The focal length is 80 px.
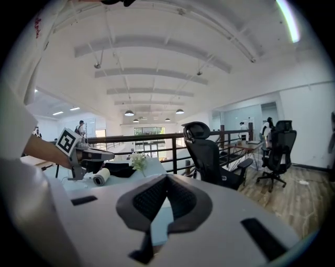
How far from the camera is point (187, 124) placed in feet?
2.166

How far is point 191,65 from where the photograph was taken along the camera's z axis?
100.26 inches

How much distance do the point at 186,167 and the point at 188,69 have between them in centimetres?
376.6

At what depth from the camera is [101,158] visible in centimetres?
19.9

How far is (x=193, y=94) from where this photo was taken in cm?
503.5

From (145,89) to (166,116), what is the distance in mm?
2916

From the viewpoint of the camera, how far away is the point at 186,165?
2.862 m

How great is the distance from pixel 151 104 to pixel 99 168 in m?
5.715

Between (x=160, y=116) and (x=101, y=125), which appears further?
(x=160, y=116)

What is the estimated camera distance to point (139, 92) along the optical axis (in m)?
4.078

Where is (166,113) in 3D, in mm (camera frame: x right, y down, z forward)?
(-192, -1748, 6538)

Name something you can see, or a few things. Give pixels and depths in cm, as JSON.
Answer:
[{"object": "dryer", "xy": [101, 176], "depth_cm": 33.0}]

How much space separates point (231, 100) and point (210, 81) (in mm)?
1709

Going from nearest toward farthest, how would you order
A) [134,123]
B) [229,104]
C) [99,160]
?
1. [99,160]
2. [229,104]
3. [134,123]

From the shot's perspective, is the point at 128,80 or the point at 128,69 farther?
the point at 128,80

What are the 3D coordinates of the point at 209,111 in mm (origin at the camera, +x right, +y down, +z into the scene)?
(2393, -1394, 4329)

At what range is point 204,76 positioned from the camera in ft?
10.476

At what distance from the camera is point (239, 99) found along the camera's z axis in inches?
93.50
